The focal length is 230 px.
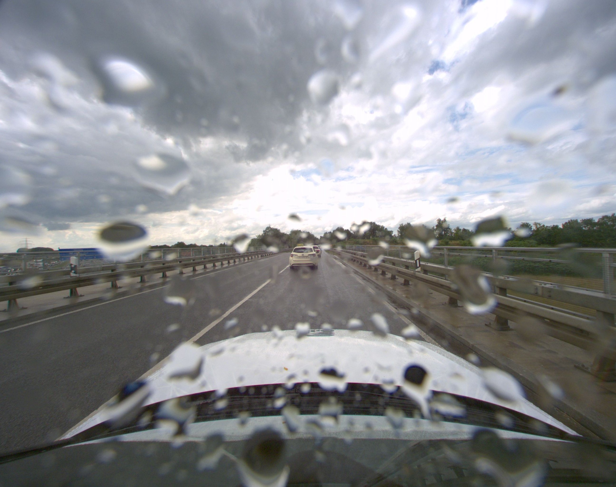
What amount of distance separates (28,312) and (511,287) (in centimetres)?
955

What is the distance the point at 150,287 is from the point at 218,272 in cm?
486

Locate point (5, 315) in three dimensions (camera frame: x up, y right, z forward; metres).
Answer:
(-1.58, -6.65, 5.00)

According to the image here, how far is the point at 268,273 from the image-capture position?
12240 mm

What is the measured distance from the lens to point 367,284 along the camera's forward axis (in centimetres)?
830

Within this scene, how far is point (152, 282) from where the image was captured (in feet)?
30.9

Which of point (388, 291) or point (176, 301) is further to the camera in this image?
point (388, 291)

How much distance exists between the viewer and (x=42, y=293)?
5756 millimetres

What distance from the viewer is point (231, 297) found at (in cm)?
691

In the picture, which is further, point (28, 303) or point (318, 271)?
point (318, 271)

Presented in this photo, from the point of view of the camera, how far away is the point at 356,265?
50.7 ft

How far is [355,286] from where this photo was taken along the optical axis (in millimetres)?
8141

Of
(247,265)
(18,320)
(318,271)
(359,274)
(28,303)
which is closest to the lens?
(18,320)

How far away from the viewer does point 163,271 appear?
1031 cm

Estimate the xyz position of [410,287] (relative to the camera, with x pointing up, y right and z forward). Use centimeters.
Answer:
(-138, 304, 713)

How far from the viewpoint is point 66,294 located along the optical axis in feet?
23.8

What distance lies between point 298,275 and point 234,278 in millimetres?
2983

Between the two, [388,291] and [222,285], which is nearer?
[388,291]

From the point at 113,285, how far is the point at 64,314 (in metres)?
3.24

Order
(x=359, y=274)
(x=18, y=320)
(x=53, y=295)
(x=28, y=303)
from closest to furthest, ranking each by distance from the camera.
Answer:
(x=18, y=320) < (x=28, y=303) < (x=53, y=295) < (x=359, y=274)

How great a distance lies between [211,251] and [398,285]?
780 inches

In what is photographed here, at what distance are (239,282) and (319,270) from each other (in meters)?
5.24

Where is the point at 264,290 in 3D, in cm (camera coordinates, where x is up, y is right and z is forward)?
(-158, -156, 760)
